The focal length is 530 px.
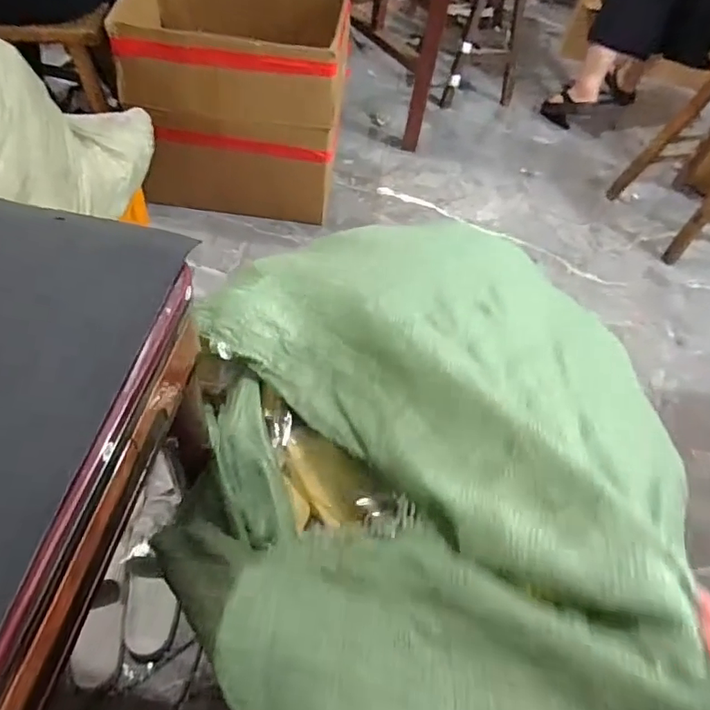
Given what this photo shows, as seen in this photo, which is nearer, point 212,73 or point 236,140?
point 212,73

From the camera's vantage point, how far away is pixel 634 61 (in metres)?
2.048

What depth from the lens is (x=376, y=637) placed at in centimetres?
42.9

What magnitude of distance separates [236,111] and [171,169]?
0.249 meters

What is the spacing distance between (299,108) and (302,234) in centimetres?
44.0

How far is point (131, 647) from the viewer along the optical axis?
3.076 feet

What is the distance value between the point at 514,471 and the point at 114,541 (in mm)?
331

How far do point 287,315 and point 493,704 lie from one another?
21.77 inches

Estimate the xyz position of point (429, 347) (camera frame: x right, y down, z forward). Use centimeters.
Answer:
(7.7, -1.0, 56.6)

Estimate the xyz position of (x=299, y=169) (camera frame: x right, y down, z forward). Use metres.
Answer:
(-0.160, -0.525, 1.433)

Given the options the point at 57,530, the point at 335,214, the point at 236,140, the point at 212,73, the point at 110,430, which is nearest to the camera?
the point at 57,530

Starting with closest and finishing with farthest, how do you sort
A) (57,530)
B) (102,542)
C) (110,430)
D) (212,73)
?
(57,530), (110,430), (102,542), (212,73)

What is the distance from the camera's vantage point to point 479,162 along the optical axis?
1.917m

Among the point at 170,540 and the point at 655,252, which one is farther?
the point at 655,252

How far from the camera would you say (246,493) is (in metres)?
0.688

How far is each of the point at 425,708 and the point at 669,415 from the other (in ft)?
4.157

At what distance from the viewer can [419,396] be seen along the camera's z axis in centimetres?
55.6

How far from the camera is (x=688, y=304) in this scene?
5.116 ft

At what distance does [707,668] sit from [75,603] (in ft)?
1.325

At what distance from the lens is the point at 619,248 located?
1.655 meters

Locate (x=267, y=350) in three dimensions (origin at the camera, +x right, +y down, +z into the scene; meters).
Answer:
(-0.130, -0.009, 0.763)

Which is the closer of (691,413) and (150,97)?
(150,97)

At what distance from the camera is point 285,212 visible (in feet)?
5.036
